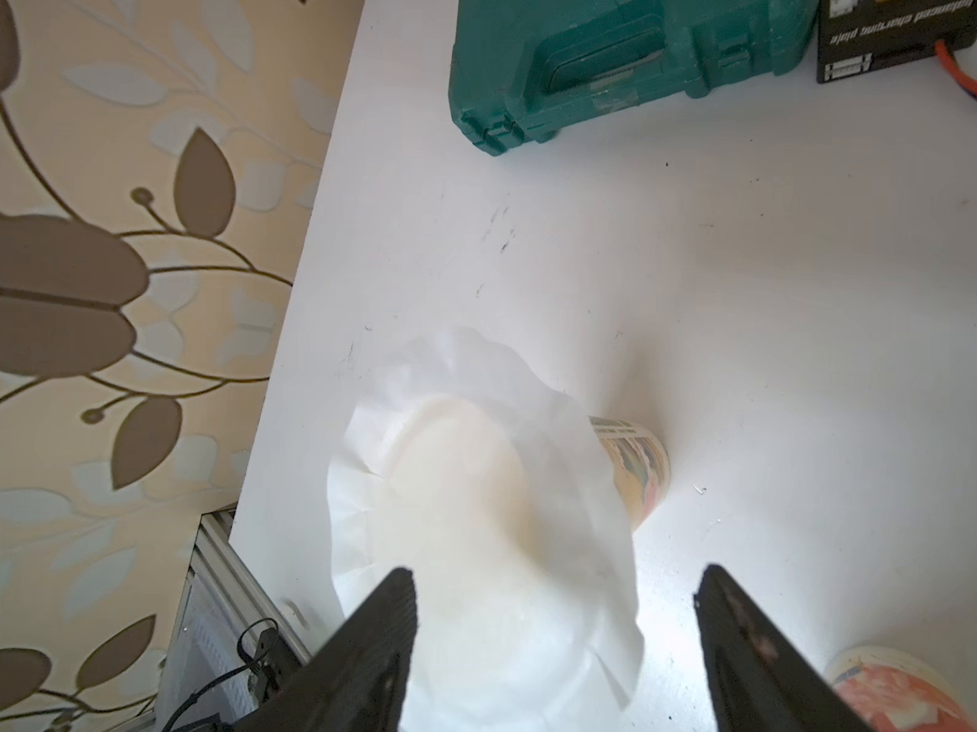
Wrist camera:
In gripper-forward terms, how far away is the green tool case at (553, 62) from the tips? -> about 0.292m
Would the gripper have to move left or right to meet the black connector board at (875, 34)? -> right
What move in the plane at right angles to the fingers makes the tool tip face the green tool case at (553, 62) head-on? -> right 0.000m, then up 0.134m
